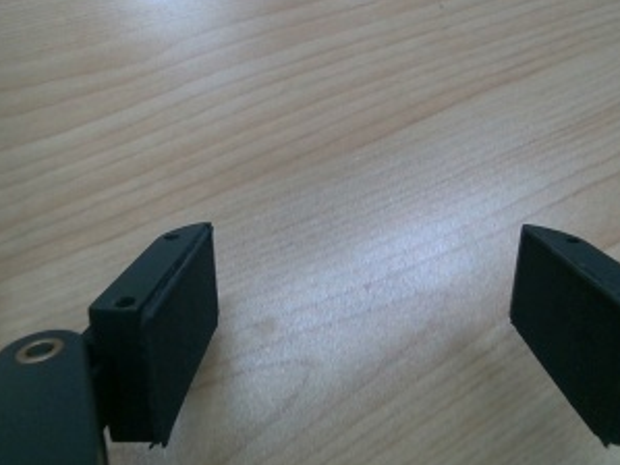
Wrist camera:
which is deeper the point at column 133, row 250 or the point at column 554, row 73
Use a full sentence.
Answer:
When the point at column 133, row 250 and the point at column 554, row 73 are compared by camera distance, the farther is the point at column 554, row 73.
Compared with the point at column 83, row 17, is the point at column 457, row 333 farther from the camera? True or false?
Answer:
False.
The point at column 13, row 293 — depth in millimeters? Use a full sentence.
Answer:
In camera coordinates, the point at column 13, row 293 has a depth of 116 millimeters.
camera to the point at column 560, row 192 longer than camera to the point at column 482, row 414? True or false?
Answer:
True.
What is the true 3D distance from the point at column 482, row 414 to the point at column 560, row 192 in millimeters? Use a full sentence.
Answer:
distance from the point at column 482, row 414 to the point at column 560, row 192 is roughly 75 millimeters
